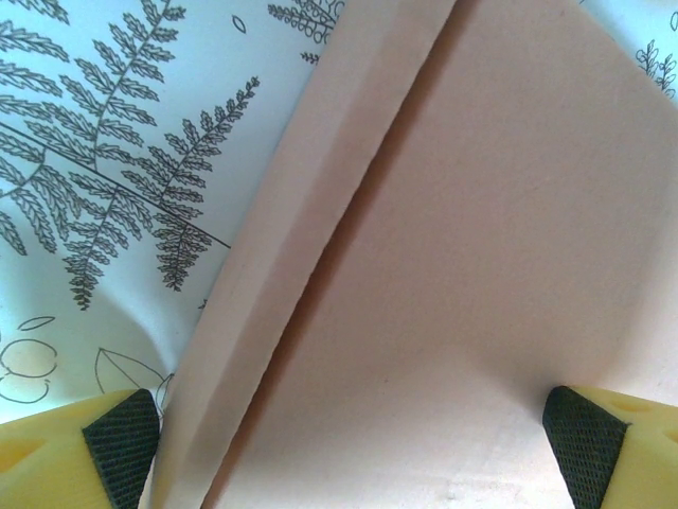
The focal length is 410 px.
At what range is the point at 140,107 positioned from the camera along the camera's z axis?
0.078 meters

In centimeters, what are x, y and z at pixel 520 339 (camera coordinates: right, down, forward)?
(4.2, 2.0, 9.8)

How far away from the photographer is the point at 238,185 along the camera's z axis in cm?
9.0

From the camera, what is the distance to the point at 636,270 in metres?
0.110

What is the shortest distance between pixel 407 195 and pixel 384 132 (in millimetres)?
13

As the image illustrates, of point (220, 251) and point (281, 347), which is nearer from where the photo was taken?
point (281, 347)

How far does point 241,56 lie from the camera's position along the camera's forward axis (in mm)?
80

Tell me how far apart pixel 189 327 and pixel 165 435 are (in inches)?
0.96

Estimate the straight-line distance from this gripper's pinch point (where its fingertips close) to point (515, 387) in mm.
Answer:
42

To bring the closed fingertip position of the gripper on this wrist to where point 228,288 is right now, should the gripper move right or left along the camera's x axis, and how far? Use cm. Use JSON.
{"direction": "left", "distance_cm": 2.5}

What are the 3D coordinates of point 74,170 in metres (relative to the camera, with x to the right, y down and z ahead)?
(-0.052, -0.016, 0.079)

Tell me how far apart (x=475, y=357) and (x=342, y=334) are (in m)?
0.035

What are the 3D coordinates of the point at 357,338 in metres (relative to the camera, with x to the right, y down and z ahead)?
(0.003, 0.016, 0.081)

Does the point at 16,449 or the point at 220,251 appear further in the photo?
the point at 220,251

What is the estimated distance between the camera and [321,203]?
2.71 inches

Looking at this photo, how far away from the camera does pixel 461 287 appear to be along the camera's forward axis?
0.088 m

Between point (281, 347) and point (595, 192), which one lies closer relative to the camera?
point (281, 347)

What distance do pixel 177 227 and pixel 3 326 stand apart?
41mm

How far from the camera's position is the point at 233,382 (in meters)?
0.071

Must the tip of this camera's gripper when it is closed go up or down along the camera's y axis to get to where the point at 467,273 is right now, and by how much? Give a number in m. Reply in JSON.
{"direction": "up", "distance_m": 0.031}

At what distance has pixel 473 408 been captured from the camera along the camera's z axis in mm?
99

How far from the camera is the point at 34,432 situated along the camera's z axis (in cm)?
7.2

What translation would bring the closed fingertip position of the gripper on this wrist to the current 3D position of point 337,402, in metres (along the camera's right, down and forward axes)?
(-0.003, -0.005, -0.011)

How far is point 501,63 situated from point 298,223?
1.94 inches

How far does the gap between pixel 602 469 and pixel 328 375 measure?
0.053 metres
